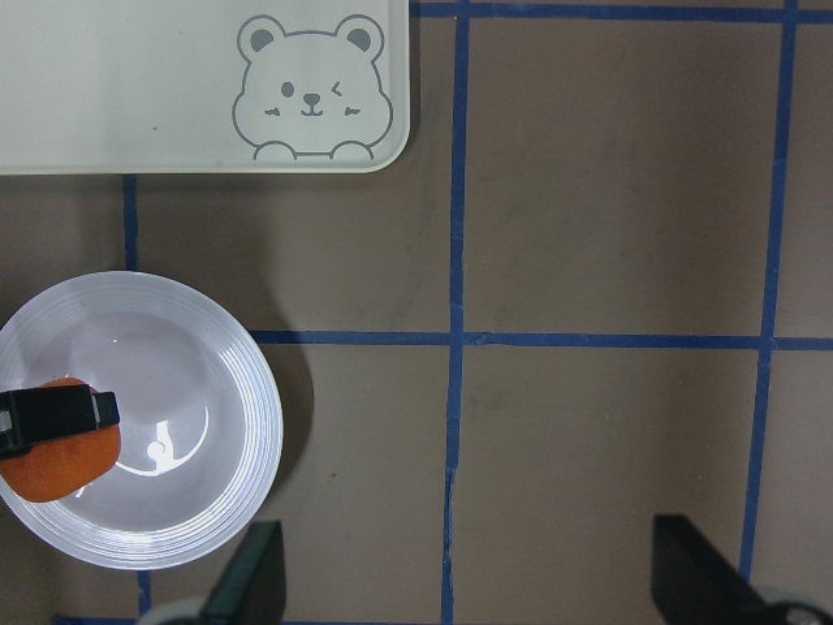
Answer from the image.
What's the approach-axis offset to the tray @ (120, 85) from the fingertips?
29.9cm.
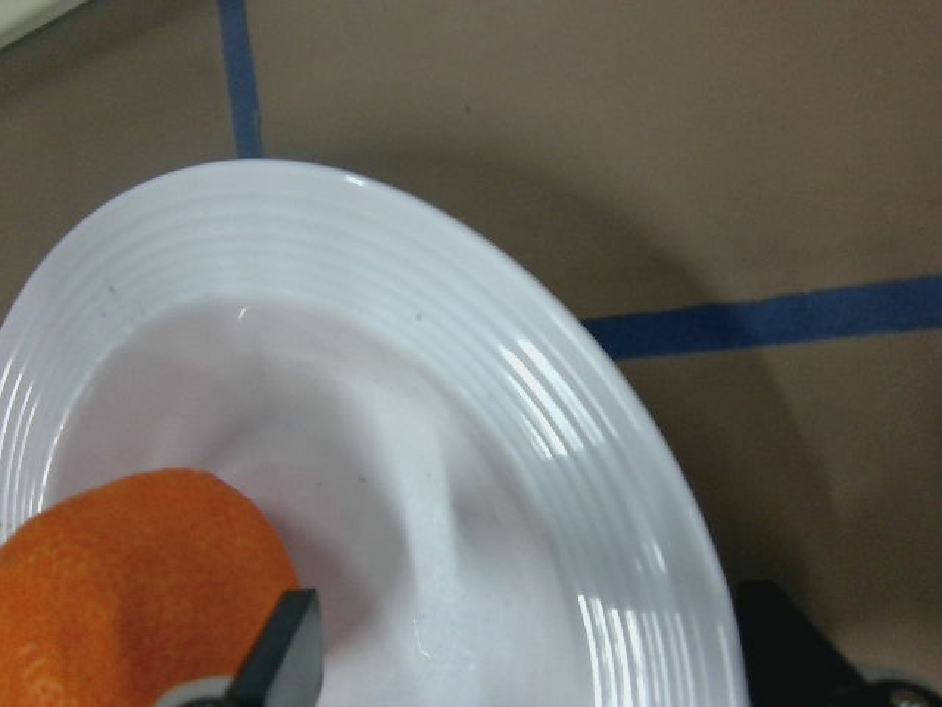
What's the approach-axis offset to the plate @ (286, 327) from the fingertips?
1.2cm.
